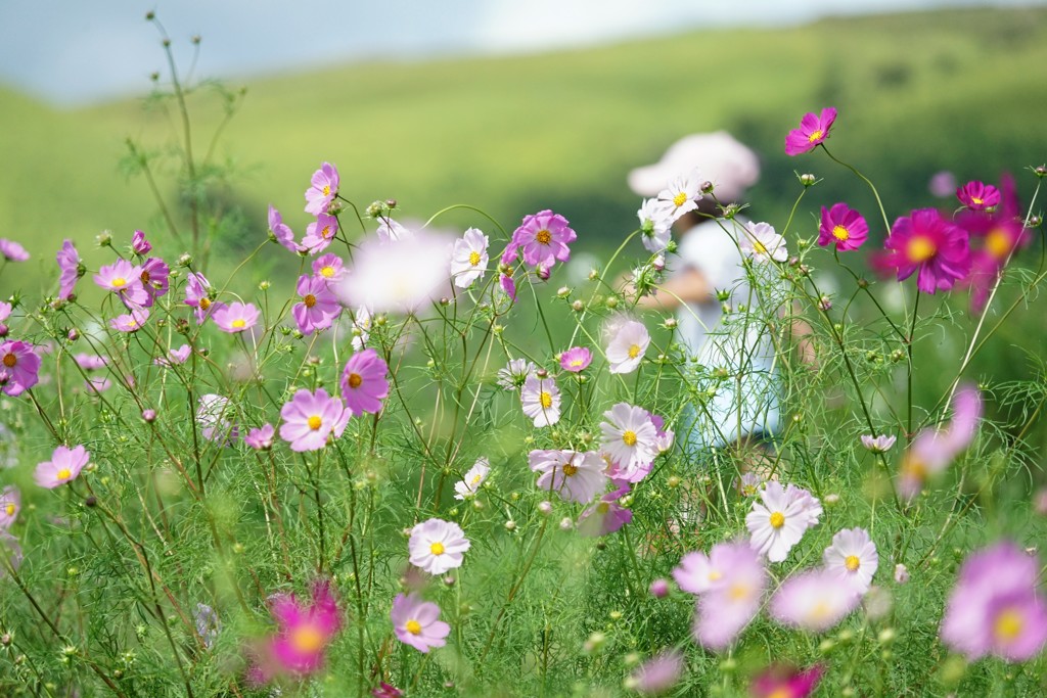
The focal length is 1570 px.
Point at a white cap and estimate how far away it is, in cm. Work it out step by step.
Location: (702, 159)
Endpoints: (629, 173), (758, 160)
Size in pixels = √((758 - 629)² + (173 - 160)²) = 130 px
True size ≈ 23.8 cm
Depth = focal length · true size / size in pixels = 1570 · 23.8 / 130 = 287.4 cm
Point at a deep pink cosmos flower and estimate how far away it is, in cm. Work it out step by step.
Location: (926, 250)
Endpoints: (886, 240), (969, 263)
Size in pixels = √((969 - 886)² + (263 - 240)²) = 86 px
True size ≈ 8.3 cm
Depth = focal length · true size / size in pixels = 1570 · 8.3 / 86 = 151.5 cm
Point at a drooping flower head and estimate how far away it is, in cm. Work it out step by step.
Location: (364, 382)
Endpoints: (361, 413), (367, 349)
Size in pixels = √((367 - 361)² + (413 - 349)²) = 64 px
True size ≈ 6.1 cm
Depth = focal length · true size / size in pixels = 1570 · 6.1 / 64 = 149.6 cm
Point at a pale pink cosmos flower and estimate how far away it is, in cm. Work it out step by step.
Location: (814, 601)
Endpoints: (770, 606), (861, 596)
Size in pixels = √((861 - 770)² + (606 - 596)²) = 92 px
True size ≈ 7.9 cm
Depth = focal length · true size / size in pixels = 1570 · 7.9 / 92 = 134.8 cm
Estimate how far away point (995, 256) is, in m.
1.59
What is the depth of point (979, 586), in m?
1.23
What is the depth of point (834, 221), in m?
1.66
